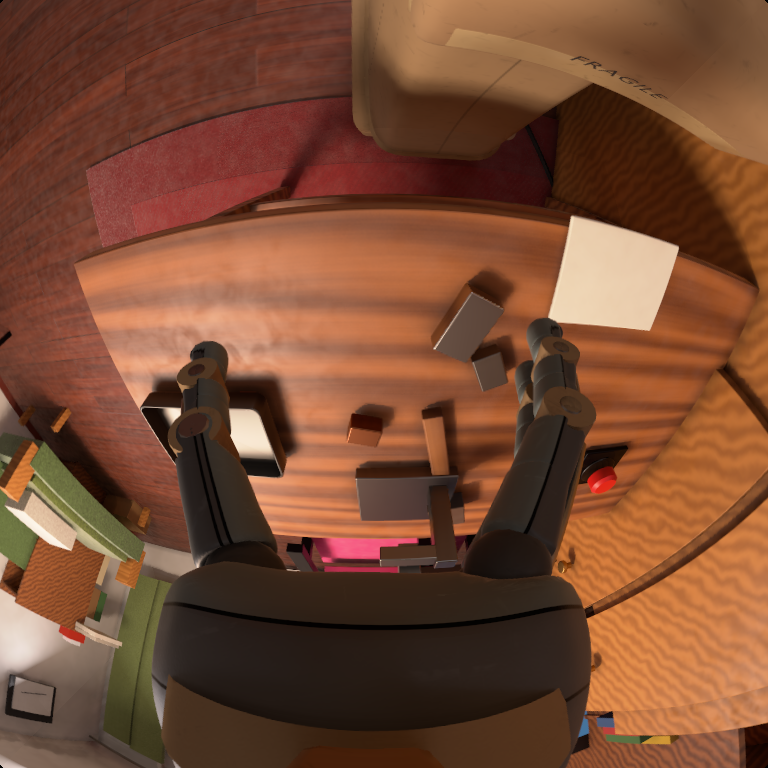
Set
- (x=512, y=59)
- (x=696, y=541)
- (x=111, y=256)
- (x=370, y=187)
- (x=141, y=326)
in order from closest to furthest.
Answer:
(x=512, y=59) → (x=111, y=256) → (x=141, y=326) → (x=696, y=541) → (x=370, y=187)

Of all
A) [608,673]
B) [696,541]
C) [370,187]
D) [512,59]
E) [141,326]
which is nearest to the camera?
[512,59]

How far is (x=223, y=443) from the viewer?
7.8cm

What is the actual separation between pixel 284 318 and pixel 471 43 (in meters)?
0.25

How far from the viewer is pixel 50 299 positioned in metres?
0.94

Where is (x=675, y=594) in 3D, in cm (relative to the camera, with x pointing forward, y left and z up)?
(31.0, -49.6, -35.9)

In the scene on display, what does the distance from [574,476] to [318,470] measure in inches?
15.09

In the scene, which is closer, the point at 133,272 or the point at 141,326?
the point at 133,272

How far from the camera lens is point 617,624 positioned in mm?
430

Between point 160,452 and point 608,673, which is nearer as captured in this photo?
point 608,673

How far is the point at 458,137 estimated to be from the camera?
46.0cm

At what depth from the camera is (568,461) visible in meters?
0.06

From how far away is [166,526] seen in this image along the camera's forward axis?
2.41 meters

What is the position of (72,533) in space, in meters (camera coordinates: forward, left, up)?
(1.336, 2.148, -1.031)

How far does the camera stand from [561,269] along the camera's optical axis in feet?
0.77

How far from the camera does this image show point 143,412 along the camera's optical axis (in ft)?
1.00

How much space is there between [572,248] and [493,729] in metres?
0.29

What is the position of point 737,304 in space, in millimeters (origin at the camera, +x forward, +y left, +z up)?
(236, -465, 104)

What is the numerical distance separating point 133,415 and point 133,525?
1.49m

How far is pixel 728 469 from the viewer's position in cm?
26.7

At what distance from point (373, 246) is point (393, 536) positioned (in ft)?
1.63

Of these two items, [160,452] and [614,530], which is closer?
[614,530]

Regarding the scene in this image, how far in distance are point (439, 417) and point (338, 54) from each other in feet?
3.19
